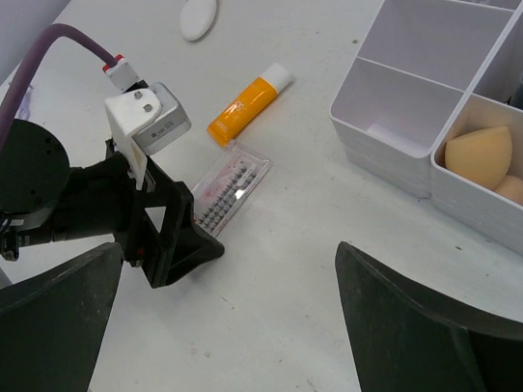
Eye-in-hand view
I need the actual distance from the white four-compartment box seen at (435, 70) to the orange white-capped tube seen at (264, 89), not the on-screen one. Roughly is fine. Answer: 18 cm
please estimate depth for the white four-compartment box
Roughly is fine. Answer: 32 cm
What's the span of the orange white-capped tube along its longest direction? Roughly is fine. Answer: 12 cm
